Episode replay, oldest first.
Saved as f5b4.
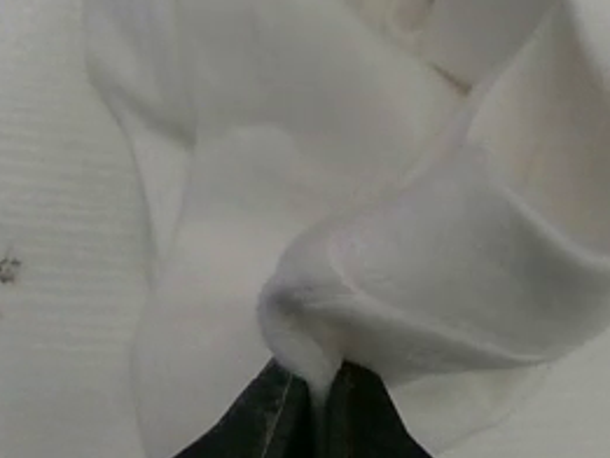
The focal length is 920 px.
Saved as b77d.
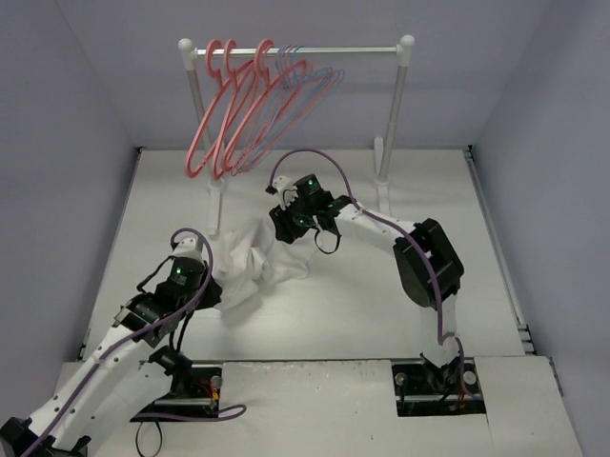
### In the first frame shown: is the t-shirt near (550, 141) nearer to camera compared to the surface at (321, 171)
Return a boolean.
true

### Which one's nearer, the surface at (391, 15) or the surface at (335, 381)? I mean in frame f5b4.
surface at (335, 381)

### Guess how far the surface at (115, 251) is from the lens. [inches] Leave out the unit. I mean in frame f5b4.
10

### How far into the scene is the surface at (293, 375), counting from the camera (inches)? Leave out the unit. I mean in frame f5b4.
5

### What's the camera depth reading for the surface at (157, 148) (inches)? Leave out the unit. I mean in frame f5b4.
9

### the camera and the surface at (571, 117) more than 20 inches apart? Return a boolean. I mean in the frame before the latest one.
false

